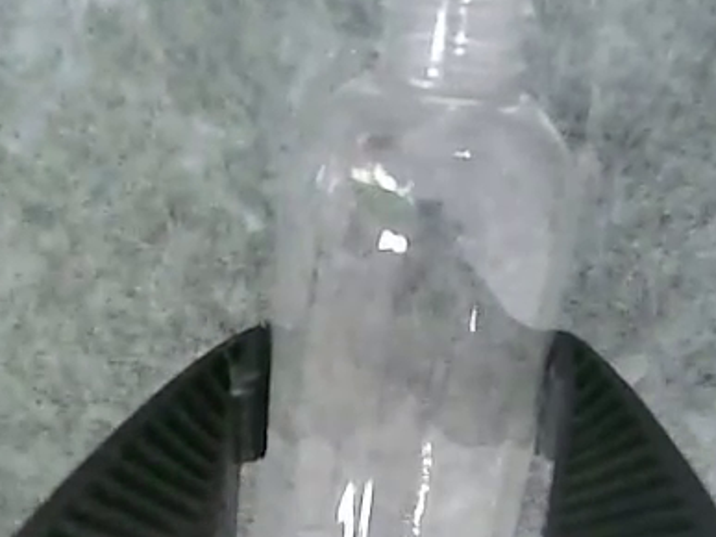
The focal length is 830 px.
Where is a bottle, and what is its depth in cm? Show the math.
Position in the image: (428, 208)
Endpoints: (273, 307), (546, 336)
Size in pixels = √((546 − 273)² + (336 − 307)²) = 275 px
True size ≈ 4.4 cm
Depth = focal length × true size ÷ size in pixels = 830 × 4.4 ÷ 275 = 13.3 cm
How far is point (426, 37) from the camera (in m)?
0.118
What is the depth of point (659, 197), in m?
0.137
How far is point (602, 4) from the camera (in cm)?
12.5
